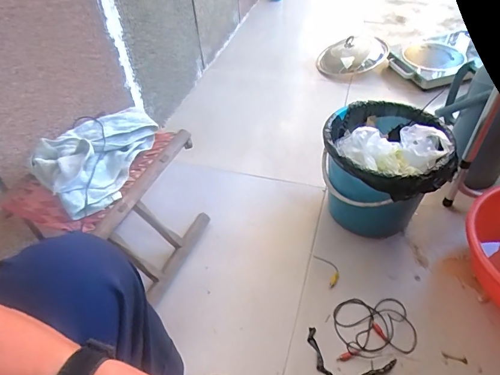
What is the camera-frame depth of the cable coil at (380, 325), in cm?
80.7
